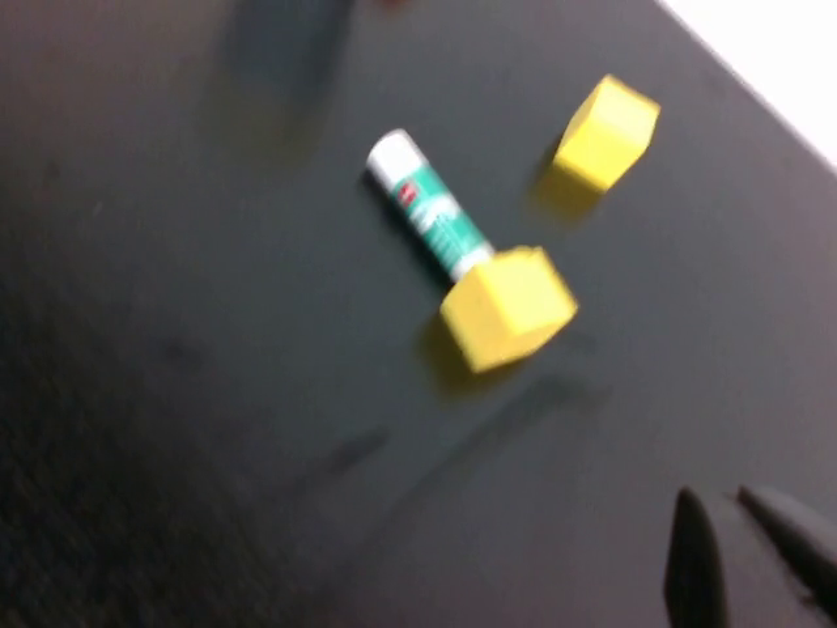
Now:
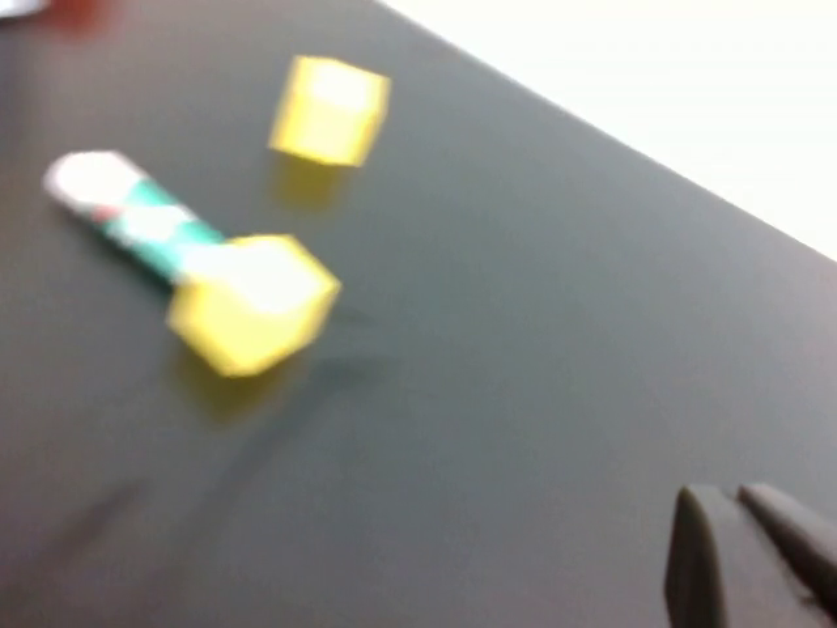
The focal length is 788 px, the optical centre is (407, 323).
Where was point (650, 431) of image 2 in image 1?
out of view
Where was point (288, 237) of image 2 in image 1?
[543, 249]
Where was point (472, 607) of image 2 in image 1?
out of view
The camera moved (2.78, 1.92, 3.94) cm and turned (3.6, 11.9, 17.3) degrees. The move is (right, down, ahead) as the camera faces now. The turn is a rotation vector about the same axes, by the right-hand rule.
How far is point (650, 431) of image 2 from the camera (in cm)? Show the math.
In image 1: out of view, so can't triangulate
Depth ≈ 35.3 cm
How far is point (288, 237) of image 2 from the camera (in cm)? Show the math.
In image 1: (543, 249)
Lens distortion: small
Corrected for the turn = (543, 249) rotated by (-3.6, -11.9, -17.3) degrees = (360, 287)
Parallax in x = 360 - 288 = 72 px
Pixels from centre = 360 - 407 = -47 px
Depth = (focal length * move right - pixels from centre * move ahead) / parallax = (788 * 2.78 - (-47) * 3.94) / 72 = (2190.64 - (-185.18)) / 72 = 2375.82 / 72 = 33.0 cm
